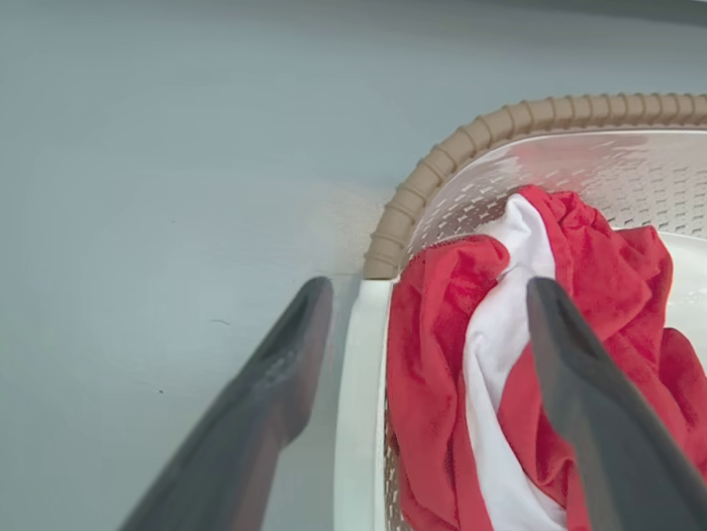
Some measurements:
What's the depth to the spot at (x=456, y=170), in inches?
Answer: 6.2 inches
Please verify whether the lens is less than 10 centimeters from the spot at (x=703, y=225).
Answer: No
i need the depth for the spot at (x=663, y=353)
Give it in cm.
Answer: 20.9 centimeters
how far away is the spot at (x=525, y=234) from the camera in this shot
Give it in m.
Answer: 0.196 meters
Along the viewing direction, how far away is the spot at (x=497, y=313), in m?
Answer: 0.187 meters
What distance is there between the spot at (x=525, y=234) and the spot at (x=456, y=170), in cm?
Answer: 5.7 centimeters
